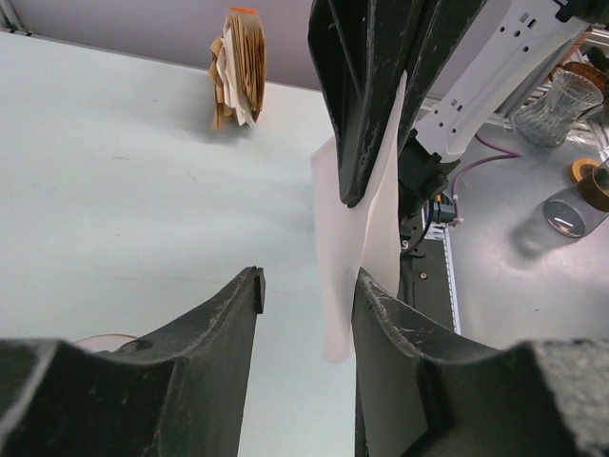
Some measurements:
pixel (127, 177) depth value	57 centimeters
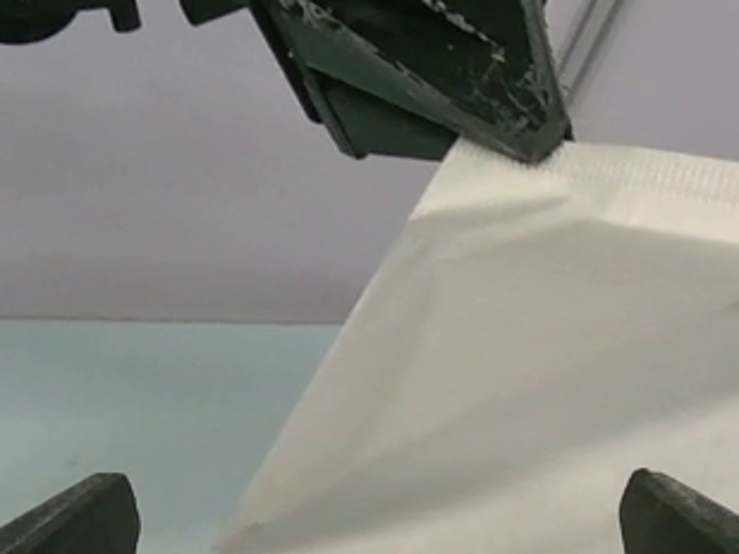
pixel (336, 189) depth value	94 centimeters
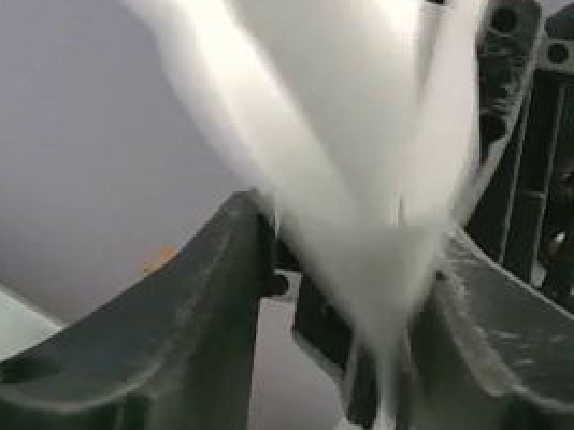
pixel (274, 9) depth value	14 centimeters
